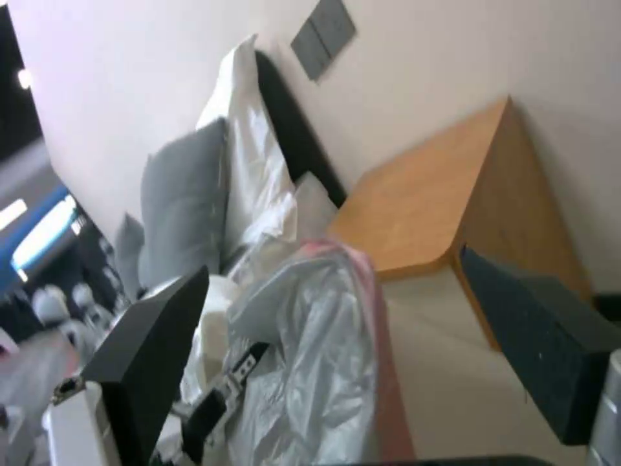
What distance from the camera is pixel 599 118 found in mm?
508

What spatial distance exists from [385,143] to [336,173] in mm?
196

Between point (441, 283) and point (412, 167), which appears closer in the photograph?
point (441, 283)

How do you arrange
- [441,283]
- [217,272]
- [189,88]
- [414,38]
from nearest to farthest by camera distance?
[441,283]
[414,38]
[217,272]
[189,88]

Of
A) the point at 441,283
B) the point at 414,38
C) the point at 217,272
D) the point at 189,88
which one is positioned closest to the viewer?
the point at 441,283

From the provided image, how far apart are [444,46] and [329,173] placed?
1.392 feet

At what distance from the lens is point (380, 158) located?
0.817 metres

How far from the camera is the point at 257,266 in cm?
74.2

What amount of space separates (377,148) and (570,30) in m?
0.408

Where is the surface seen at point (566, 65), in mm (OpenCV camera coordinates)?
(410, -206, 498)

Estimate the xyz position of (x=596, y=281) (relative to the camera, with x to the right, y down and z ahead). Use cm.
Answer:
(59.9, 7.0, 65.1)

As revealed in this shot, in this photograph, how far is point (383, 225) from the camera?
572 millimetres

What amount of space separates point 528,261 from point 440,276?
0.753 feet

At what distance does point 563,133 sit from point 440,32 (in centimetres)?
25.5

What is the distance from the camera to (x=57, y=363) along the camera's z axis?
78.8 cm

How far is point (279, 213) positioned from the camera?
0.797m

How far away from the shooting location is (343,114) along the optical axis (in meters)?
0.815

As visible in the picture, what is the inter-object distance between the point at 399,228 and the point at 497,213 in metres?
0.150

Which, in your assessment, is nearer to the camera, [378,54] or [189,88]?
[378,54]

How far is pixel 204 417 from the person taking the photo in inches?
12.42

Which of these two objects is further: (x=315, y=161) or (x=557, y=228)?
(x=315, y=161)

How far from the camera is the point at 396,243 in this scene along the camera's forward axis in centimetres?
49.7

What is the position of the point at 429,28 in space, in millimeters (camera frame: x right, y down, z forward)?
(224, -295, 590)
